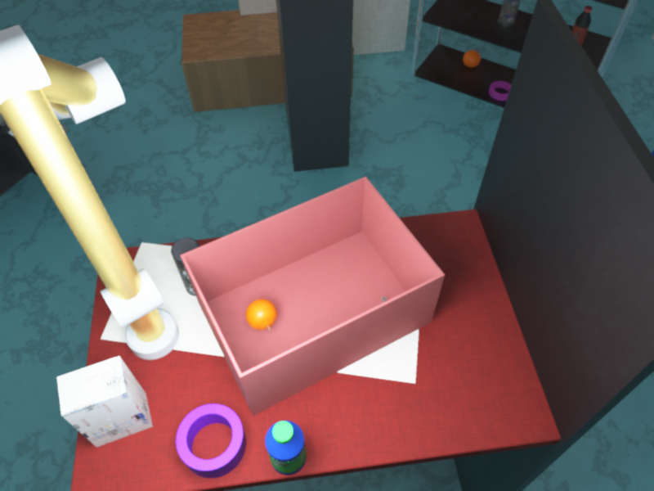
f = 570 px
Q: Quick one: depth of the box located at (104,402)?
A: 87.0 centimetres
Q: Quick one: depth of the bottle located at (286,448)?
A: 86.8 centimetres
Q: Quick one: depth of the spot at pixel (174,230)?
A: 226.2 centimetres
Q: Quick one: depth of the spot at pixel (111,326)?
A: 111.6 centimetres
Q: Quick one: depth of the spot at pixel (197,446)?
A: 97.8 centimetres
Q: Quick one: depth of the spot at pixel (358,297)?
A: 114.4 centimetres
